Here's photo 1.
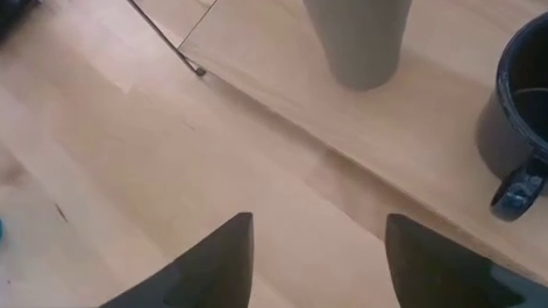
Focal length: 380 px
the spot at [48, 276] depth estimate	40.2 cm.
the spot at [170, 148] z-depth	41.6 cm.
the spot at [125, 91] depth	46.2 cm.
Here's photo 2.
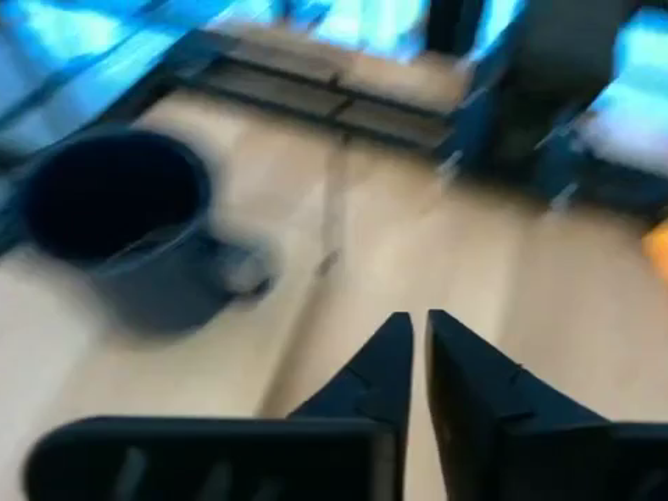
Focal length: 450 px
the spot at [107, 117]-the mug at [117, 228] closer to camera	The mug at [117, 228].
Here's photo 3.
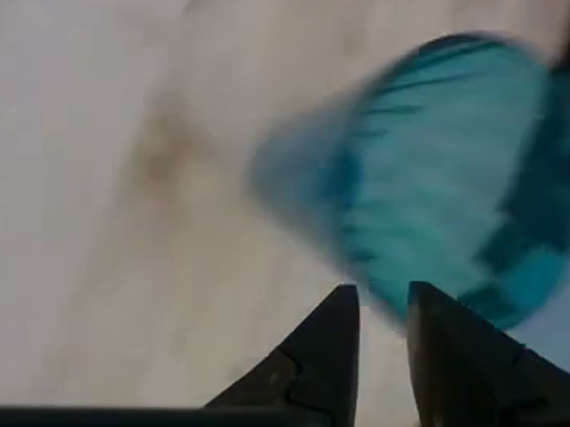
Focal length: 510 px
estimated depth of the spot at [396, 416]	33.9 cm.
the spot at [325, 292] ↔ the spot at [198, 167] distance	10.8 cm.
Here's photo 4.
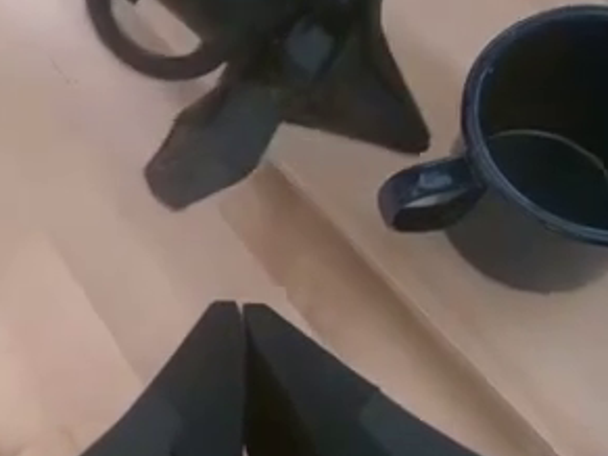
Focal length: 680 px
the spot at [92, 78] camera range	43.8 cm.
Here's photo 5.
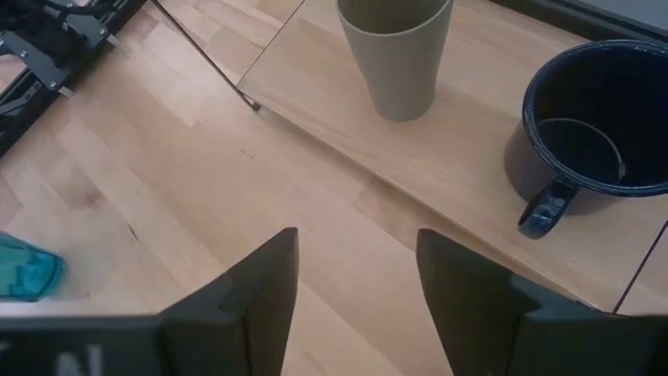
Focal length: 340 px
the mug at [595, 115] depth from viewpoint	27.3 cm.
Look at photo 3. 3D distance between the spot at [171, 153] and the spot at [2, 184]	8.1 cm.
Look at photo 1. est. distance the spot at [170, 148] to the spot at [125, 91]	10.4 cm.
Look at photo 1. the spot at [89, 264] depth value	39.3 cm.
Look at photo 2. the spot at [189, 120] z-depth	47.8 cm.
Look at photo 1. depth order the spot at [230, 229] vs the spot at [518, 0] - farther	The spot at [518, 0].
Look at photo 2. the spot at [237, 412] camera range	25.8 cm.
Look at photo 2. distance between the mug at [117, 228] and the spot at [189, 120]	21.5 cm.
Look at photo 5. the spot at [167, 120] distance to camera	46.4 cm.
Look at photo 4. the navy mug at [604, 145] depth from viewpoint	35.9 cm.
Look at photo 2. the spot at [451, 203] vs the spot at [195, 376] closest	The spot at [195, 376].
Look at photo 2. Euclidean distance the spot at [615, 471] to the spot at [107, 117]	50.3 cm.
